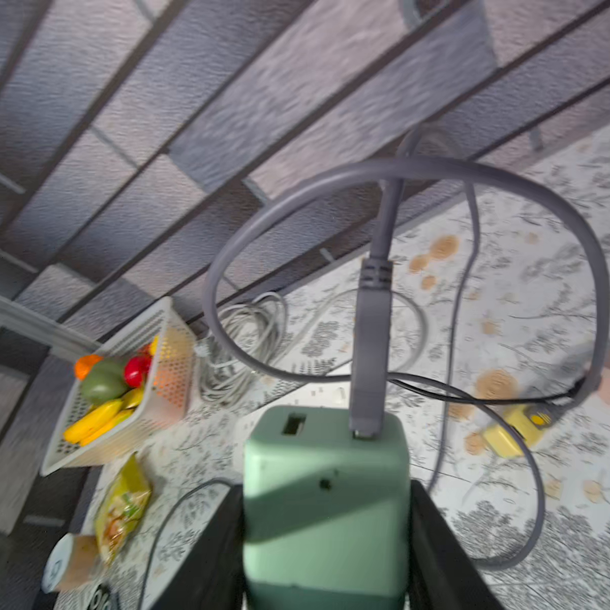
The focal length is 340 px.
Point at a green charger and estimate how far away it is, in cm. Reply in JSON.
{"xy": [327, 484], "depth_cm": 8.0}
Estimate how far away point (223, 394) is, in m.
0.585
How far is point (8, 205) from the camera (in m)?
0.569
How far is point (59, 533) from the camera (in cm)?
70.4
